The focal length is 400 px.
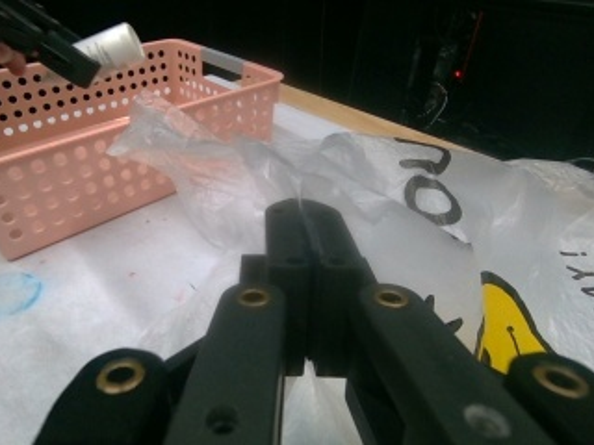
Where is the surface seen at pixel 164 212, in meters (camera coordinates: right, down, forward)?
(-0.115, -0.009, 0.341)

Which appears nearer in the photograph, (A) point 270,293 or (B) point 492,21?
(A) point 270,293

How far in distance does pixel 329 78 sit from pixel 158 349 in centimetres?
137.9

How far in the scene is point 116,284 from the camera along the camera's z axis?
272 mm

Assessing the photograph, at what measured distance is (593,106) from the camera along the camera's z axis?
1.38m

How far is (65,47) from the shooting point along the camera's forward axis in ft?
0.92

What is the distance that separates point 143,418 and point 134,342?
0.682 ft

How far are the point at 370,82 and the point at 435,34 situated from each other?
0.43 m

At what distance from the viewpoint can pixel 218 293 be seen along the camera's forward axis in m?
0.27

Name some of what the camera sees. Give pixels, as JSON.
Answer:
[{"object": "crumpled plastic bag", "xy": [431, 223]}]

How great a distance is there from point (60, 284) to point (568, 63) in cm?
167.5

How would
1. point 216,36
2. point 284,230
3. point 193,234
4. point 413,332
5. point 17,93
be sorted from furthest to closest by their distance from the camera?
point 216,36
point 17,93
point 193,234
point 284,230
point 413,332

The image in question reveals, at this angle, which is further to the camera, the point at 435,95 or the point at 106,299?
the point at 435,95

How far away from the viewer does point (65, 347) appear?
0.755ft

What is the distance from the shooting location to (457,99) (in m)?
1.82

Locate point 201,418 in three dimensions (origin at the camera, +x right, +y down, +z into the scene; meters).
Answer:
(-0.011, 0.023, 0.047)

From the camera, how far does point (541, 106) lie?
1.53 m

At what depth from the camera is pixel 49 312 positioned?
9.84 inches
